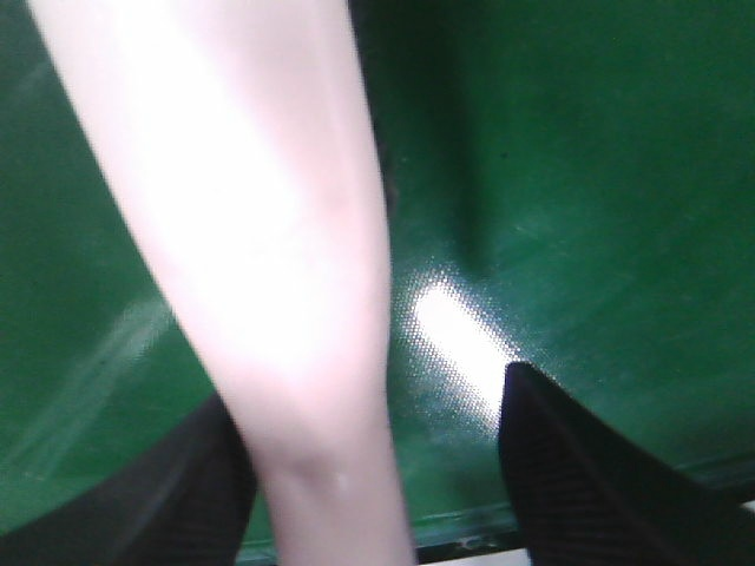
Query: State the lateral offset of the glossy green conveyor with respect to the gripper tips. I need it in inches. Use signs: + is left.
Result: -1.8
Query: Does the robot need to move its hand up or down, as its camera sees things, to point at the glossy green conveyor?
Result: up
